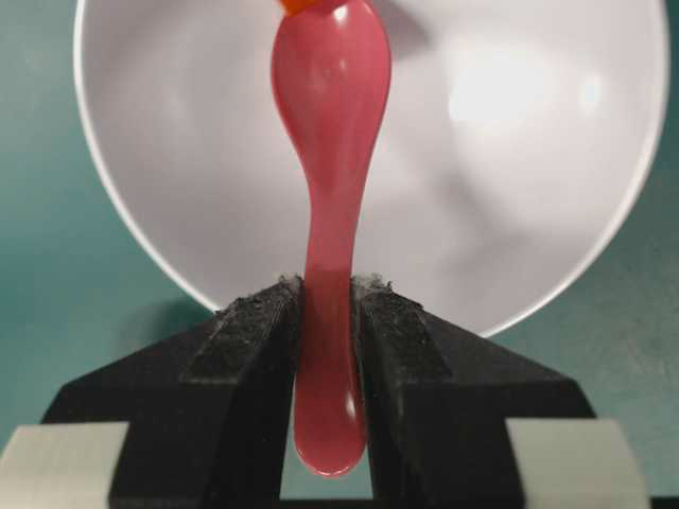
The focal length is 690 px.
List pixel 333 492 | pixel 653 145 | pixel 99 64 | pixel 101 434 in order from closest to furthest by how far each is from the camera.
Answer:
pixel 101 434 < pixel 653 145 < pixel 99 64 < pixel 333 492

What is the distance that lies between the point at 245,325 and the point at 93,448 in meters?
0.043

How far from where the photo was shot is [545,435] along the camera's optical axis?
0.247 feet

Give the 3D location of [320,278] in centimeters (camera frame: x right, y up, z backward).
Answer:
(-0.3, -0.3, -14.8)

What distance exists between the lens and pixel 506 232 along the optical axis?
0.652 ft

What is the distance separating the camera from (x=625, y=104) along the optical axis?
168mm

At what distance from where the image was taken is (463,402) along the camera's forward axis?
0.263ft

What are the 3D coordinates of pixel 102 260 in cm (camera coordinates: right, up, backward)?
(-9.5, 0.2, -28.2)

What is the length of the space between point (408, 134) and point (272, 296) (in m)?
0.107

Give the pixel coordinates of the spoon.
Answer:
(329, 127)

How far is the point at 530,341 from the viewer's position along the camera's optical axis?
25.5 centimetres

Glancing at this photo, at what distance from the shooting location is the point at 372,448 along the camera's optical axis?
0.119 meters

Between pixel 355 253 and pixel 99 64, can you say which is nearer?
pixel 99 64

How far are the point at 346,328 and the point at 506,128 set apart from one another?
9.7 cm

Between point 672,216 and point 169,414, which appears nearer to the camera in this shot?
point 169,414

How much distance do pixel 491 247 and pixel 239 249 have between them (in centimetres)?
7.6

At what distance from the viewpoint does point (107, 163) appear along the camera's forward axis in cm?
19.2

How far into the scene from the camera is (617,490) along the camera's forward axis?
0.065 metres

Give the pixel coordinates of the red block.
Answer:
(307, 1)
